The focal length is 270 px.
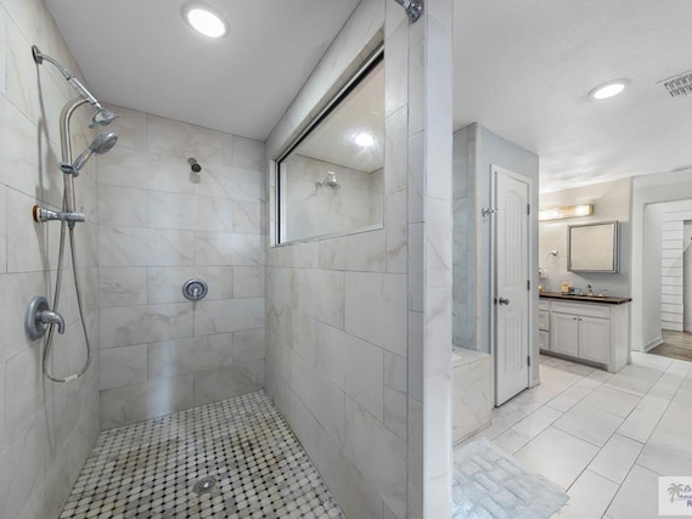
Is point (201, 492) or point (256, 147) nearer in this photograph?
point (201, 492)

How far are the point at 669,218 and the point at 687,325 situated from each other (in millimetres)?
2018

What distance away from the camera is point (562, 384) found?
2670 mm

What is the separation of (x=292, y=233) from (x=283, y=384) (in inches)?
46.8

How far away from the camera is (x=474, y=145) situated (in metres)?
2.17

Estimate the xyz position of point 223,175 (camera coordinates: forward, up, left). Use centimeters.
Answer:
(244, 75, 107)

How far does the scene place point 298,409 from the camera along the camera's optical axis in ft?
6.16

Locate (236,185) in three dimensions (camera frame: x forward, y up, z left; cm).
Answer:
(250, 68, 98)

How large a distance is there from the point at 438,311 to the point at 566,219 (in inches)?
168

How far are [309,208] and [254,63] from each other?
899 millimetres

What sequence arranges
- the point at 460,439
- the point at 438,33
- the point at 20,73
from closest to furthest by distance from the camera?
the point at 438,33
the point at 20,73
the point at 460,439

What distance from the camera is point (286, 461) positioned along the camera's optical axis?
5.65 ft

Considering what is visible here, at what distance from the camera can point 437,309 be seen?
35.4 inches

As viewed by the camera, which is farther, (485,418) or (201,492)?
(485,418)

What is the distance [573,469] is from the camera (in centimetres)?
157

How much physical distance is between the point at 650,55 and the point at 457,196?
4.19 feet

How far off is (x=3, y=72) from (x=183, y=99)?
106cm

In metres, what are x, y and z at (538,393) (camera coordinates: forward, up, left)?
(2.52, -1.30, -1.89)

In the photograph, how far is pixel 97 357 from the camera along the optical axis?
2.02 meters

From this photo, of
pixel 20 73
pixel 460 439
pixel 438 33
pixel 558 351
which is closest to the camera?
pixel 438 33

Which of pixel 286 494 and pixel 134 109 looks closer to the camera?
pixel 286 494

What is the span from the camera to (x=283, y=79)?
174 cm

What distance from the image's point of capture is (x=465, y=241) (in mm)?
2257
